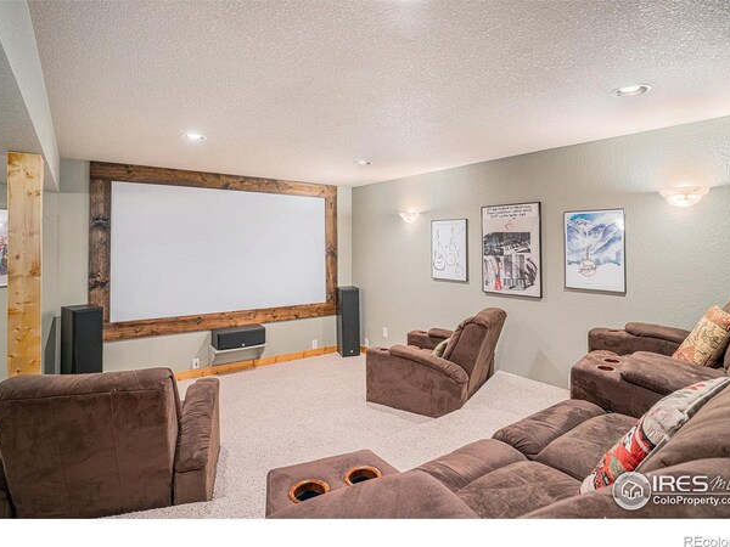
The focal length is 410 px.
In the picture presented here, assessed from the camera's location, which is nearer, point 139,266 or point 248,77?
point 248,77

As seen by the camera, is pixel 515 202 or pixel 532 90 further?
pixel 515 202

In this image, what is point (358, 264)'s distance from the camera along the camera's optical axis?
6429mm

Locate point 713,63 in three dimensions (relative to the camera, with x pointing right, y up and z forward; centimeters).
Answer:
(186, 112, 215)

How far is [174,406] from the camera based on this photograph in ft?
6.93

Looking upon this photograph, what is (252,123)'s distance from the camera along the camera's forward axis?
10.5 feet

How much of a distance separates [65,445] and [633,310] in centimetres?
410

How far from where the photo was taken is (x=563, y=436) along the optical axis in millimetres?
2044

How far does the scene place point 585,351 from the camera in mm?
3866

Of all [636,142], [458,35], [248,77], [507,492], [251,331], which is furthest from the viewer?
[251,331]

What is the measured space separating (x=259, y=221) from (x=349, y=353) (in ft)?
7.35

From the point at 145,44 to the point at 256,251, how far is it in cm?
366

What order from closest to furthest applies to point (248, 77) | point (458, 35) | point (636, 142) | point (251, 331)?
point (458, 35) → point (248, 77) → point (636, 142) → point (251, 331)

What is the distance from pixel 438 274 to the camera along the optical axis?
520cm

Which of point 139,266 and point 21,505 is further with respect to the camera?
point 139,266

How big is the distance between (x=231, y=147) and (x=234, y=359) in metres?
2.76

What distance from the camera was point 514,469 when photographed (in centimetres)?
174

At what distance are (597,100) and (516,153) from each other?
1536mm

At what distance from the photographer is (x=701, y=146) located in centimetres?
312

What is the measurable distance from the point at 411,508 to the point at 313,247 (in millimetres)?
5259

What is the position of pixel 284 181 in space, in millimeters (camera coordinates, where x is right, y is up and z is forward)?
(-1131, 1288, 5760)

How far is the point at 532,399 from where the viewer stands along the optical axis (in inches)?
151

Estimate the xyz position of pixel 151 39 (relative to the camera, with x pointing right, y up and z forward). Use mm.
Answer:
(-1007, 1106, 1952)
